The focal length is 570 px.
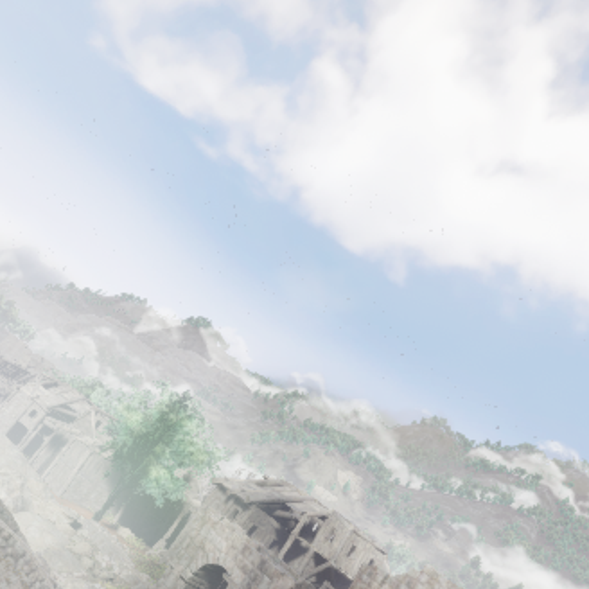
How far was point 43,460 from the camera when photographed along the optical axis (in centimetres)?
5687

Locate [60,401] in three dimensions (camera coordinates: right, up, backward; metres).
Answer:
(-27.22, -12.65, -64.31)

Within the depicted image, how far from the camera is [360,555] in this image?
40.7 metres

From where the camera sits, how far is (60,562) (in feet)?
101

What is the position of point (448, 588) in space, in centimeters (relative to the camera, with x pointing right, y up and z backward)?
(621, -1209, -2305)

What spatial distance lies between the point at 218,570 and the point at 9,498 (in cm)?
1518

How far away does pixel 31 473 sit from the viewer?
46727mm

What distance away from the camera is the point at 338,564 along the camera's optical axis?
39485mm

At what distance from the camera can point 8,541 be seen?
65.5 ft

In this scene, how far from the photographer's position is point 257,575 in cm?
2821

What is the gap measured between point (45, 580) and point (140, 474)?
27.2 m

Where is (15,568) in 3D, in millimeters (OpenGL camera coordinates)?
(-10445, -10294, -20234)

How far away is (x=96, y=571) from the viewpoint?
104 feet

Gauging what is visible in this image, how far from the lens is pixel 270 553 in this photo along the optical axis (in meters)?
31.2

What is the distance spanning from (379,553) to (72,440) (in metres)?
31.9
